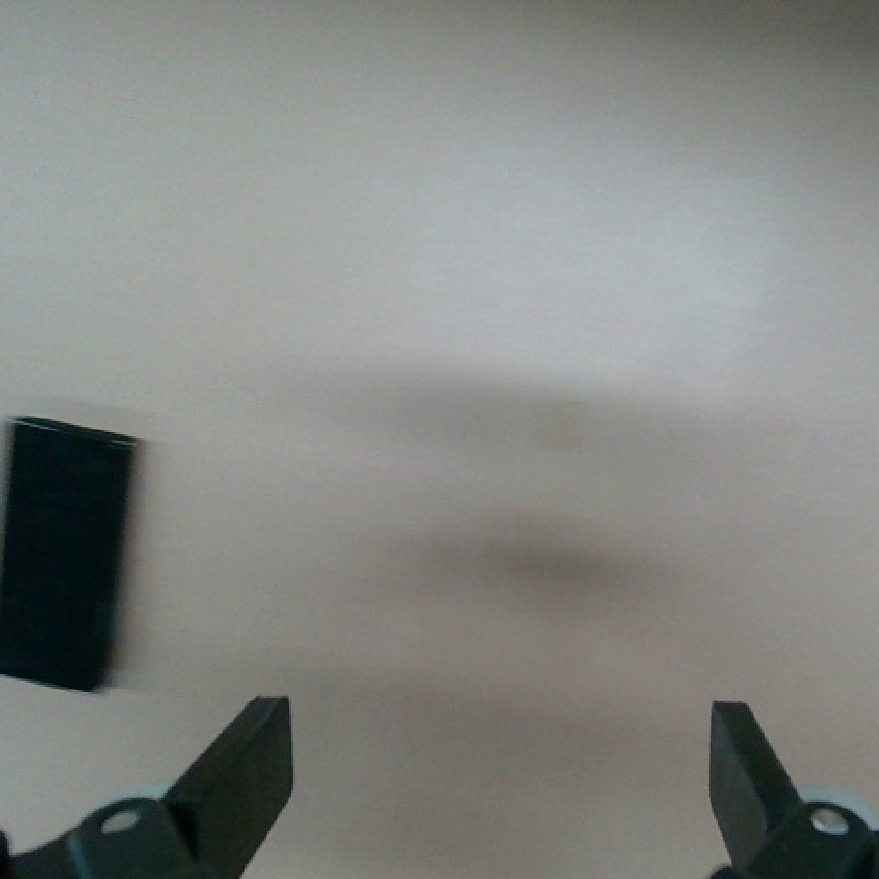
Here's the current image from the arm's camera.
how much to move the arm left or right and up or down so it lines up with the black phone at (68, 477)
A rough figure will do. left by 267 millimetres; up by 24 millimetres
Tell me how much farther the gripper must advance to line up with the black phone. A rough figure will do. 246 millimetres
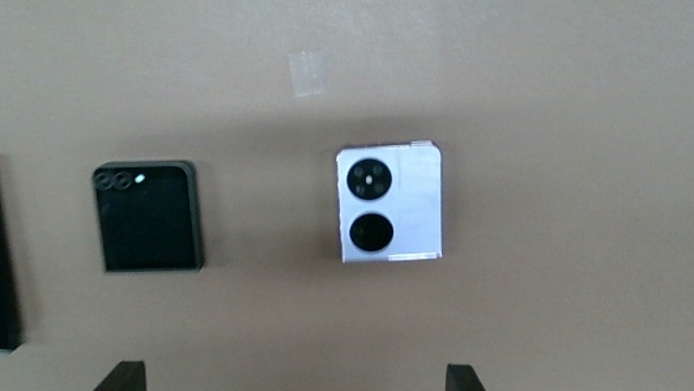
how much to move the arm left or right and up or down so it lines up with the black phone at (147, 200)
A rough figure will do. left by 125 millimetres; up by 31 millimetres
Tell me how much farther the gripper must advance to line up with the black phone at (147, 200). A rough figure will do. 214 millimetres
